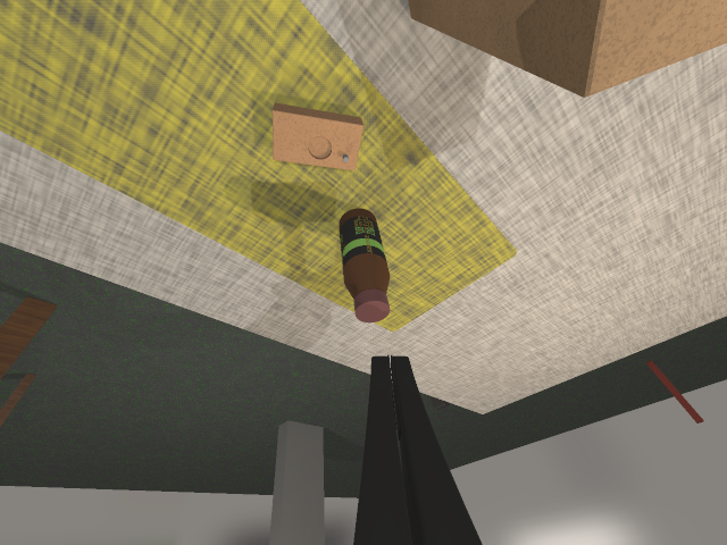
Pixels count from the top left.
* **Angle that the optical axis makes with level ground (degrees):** 45
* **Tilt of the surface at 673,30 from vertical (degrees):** 90
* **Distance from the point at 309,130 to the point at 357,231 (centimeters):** 10.0
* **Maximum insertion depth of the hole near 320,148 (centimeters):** 0.4
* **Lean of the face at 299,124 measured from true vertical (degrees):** 90
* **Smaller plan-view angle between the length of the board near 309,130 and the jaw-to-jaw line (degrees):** 11
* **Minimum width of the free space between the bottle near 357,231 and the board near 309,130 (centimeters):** 5.3
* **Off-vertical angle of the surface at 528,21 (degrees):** 0
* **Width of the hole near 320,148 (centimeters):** 2.0
